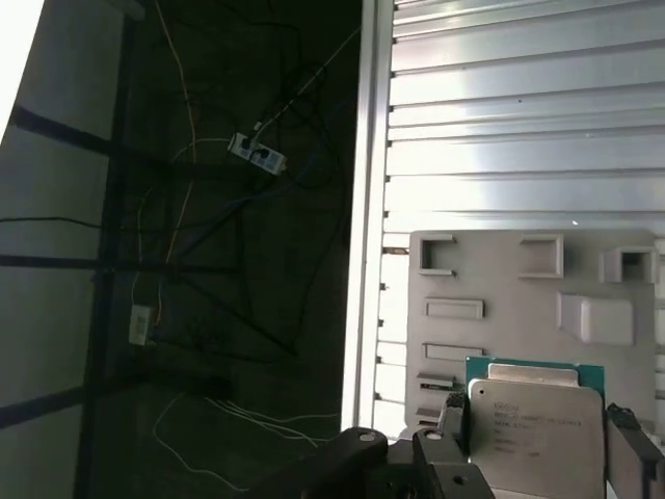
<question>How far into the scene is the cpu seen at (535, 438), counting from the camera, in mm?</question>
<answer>131 millimetres or so.</answer>
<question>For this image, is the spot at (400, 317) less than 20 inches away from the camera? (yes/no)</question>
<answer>yes</answer>
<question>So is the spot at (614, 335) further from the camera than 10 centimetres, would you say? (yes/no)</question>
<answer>yes</answer>
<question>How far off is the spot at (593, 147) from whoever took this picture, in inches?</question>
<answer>That's 14.8 inches.</answer>
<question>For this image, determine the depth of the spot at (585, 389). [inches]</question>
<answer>It's about 5.2 inches away.</answer>
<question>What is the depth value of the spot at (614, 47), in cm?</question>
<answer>The camera is 37.7 centimetres from the spot at (614, 47).</answer>
